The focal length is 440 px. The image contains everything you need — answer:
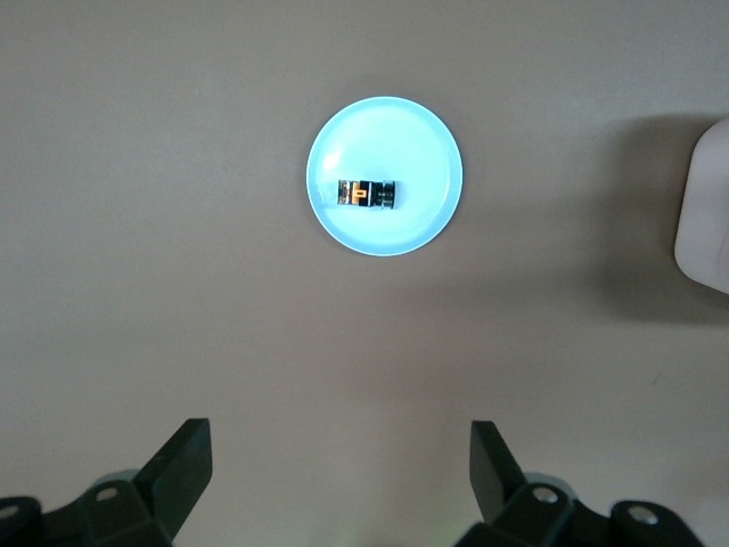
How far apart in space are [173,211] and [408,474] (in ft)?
1.577

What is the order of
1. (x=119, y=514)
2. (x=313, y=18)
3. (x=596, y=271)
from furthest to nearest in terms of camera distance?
(x=596, y=271) > (x=313, y=18) > (x=119, y=514)

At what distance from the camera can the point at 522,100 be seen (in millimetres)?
521

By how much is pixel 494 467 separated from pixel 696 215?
525 mm

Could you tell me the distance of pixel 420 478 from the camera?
630mm

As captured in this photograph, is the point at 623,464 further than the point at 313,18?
Yes

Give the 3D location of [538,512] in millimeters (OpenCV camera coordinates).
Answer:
(38, 53, 99)

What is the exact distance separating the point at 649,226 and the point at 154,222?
0.625 metres

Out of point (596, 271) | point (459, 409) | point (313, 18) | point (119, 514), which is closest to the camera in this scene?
point (119, 514)

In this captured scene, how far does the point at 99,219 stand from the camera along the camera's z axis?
56.2cm

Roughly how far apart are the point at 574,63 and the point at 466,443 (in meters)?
0.505

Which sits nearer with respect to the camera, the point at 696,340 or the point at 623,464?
the point at 696,340

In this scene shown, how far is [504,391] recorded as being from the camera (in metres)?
0.599

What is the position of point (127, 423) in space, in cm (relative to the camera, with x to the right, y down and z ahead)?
(-34.3, 20.6, 62.2)

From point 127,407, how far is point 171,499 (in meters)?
0.584

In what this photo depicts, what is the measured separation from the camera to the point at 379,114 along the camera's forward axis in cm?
51.9

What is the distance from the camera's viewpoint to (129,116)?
53.4 centimetres

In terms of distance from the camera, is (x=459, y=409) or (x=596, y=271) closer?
(x=596, y=271)

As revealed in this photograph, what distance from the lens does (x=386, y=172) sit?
53.7cm

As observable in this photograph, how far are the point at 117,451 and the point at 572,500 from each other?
69.9 centimetres

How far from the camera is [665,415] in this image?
0.601 meters

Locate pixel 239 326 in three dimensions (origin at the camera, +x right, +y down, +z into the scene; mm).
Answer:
(-171, 64, 588)

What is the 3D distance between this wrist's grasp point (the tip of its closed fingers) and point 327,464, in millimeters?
509

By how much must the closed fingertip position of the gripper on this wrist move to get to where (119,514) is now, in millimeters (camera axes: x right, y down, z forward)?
(-45, -10, -67)

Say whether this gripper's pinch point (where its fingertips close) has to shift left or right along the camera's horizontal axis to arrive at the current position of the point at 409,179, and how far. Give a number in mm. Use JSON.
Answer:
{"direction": "right", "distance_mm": 60}

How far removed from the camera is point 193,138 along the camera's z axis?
0.538 m

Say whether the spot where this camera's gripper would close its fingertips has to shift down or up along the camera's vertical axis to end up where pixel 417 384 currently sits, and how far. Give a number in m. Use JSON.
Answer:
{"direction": "down", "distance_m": 0.082}
